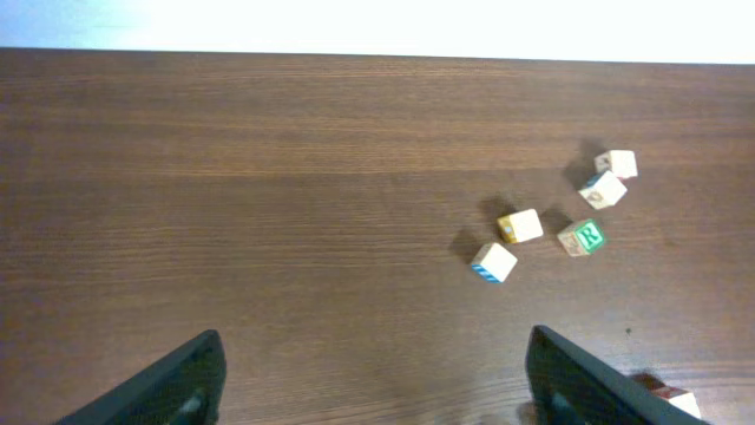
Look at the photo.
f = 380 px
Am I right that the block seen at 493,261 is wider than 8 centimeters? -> no
